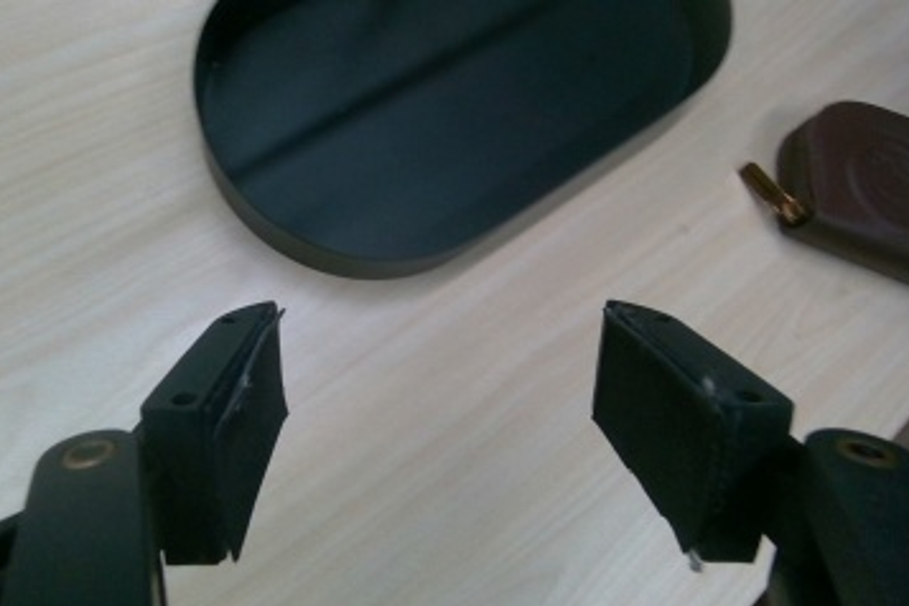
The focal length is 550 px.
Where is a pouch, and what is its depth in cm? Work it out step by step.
Location: (866, 184)
Edge pixels: (850, 103), (850, 260)
Apparent size = 260 - 103 = 157 px
True size: about 8.6 cm
Distance from the camera = focal length * true size / apparent size = 550 * 8.6 / 157 = 30.1 cm
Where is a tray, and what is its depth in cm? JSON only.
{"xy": [446, 126], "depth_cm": 27.0}
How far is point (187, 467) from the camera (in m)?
0.071
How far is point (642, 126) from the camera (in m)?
0.292
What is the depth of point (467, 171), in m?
0.267
